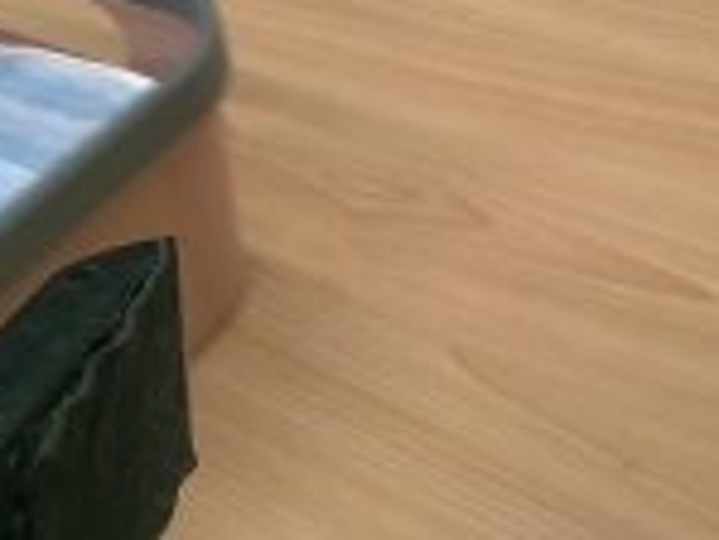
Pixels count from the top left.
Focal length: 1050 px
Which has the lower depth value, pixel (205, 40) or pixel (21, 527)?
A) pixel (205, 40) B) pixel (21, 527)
B)
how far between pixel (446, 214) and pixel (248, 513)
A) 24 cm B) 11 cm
B)
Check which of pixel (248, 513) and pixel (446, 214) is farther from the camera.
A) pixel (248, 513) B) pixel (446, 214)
B)
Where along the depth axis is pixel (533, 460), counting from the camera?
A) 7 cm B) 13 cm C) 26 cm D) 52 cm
C)
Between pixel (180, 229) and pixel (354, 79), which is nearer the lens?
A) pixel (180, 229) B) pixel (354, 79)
A)
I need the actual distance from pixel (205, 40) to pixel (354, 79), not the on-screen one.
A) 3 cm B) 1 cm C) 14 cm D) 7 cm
C)
